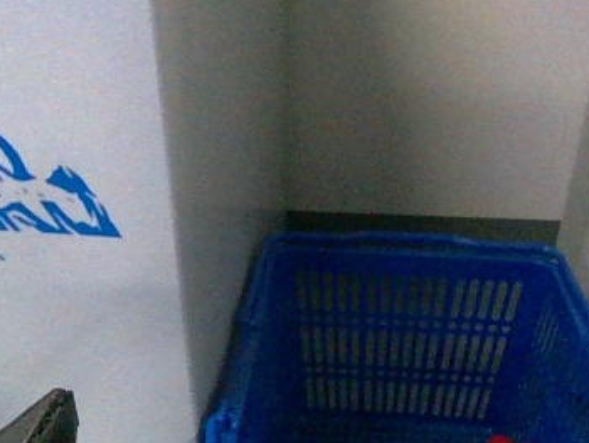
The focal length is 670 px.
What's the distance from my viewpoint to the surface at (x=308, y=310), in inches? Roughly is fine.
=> 30 in.
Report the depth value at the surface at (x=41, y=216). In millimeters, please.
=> 423 mm.
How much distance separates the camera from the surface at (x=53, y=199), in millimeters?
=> 417 mm.
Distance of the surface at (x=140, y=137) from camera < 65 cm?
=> Yes.
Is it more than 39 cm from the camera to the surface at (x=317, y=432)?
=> Yes.
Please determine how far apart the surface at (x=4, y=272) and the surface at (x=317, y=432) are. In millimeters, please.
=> 479 mm.
